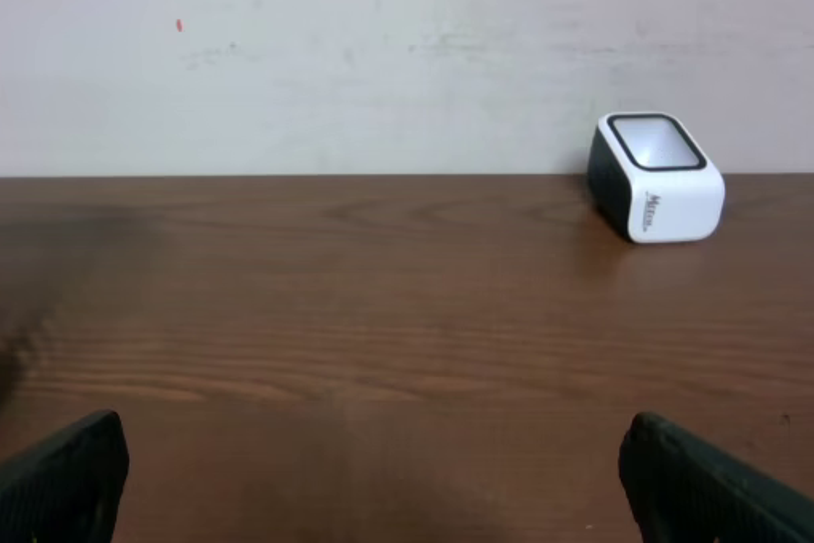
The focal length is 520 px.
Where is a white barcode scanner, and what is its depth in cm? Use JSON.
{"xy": [653, 176], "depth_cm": 45.0}
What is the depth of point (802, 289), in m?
0.414
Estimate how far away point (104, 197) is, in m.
0.579
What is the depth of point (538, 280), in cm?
43.1
